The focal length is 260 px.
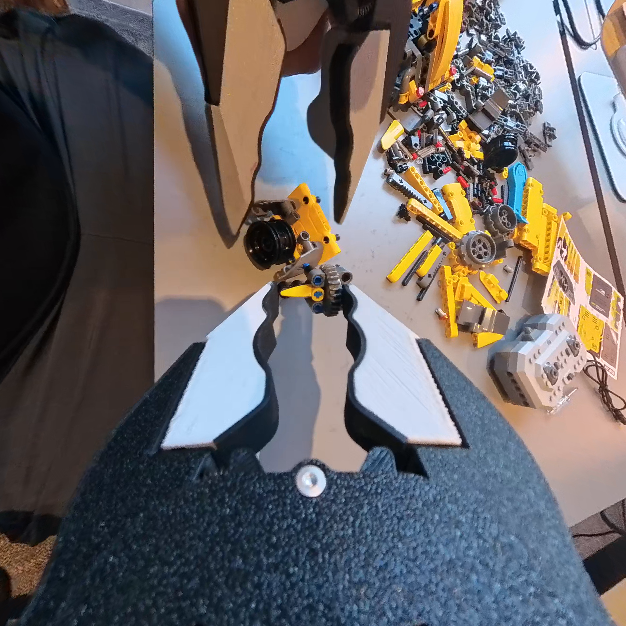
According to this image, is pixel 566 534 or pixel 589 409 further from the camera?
pixel 589 409

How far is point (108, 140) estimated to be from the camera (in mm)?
259

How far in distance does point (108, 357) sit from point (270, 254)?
0.182m

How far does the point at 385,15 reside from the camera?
12.6 centimetres

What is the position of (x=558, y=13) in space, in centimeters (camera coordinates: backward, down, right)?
(-44.1, -50.3, 41.2)

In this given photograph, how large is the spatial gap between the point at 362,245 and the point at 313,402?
142 millimetres

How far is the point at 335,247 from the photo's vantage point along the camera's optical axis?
0.627 ft

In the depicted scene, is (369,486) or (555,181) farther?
(555,181)

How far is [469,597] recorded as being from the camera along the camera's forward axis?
0.038 m

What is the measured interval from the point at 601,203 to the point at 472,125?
0.276 m

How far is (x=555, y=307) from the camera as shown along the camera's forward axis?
1.006ft

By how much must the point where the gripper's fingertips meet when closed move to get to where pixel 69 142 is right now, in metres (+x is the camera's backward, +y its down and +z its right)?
(-0.094, -0.147, -0.229)

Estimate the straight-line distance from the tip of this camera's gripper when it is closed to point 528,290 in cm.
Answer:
29.6

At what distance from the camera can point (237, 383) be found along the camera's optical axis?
77 mm

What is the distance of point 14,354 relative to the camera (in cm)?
20.7

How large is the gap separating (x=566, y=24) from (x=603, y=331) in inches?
20.69

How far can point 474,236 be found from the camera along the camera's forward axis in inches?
10.02

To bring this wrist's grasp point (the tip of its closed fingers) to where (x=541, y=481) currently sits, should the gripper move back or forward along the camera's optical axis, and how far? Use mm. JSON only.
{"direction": "back", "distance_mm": 97}

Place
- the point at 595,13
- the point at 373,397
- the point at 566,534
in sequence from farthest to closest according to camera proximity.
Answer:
the point at 595,13, the point at 373,397, the point at 566,534

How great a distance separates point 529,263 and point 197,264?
36.9 centimetres

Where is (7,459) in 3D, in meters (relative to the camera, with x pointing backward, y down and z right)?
(-0.203, 0.114, -0.237)

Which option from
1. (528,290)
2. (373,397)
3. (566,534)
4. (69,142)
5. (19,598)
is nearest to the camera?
(566,534)

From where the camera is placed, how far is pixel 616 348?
35.2cm

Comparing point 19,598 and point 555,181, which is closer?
point 555,181

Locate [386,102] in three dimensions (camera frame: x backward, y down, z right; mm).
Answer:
(-153, -122, 43)

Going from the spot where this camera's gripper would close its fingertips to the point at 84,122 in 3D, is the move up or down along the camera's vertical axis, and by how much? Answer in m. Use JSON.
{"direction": "up", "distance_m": 0.170}

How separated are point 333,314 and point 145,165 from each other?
269 millimetres
